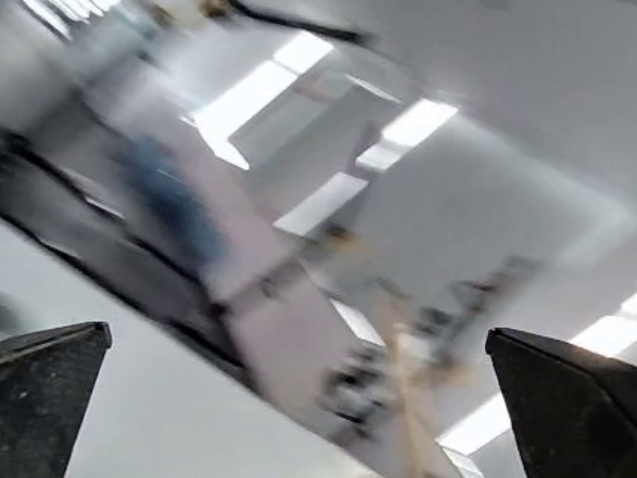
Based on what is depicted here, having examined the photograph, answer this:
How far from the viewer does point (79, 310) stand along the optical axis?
1.289 ft

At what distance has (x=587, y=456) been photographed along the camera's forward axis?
6.3cm

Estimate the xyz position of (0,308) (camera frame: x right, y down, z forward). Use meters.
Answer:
(-0.221, 0.049, 0.307)

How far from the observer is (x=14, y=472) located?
0.063 meters

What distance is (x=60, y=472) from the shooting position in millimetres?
75

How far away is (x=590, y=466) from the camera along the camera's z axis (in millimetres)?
62

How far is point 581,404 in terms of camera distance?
0.065 metres

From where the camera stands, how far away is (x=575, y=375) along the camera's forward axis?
0.067 meters

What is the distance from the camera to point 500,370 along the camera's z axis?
9.2 centimetres

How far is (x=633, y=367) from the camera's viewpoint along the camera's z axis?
6.5 centimetres
